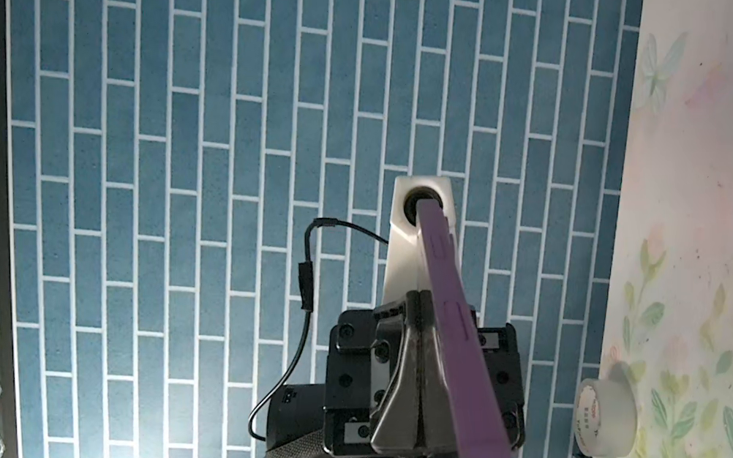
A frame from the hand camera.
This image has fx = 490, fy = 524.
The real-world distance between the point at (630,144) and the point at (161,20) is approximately 63.5 cm.
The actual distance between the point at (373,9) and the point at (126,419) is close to 63.7 cm.
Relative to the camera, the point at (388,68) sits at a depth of 72.2 cm.
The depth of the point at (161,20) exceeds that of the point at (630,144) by 11.2 cm.
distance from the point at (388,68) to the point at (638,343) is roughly 47.6 cm
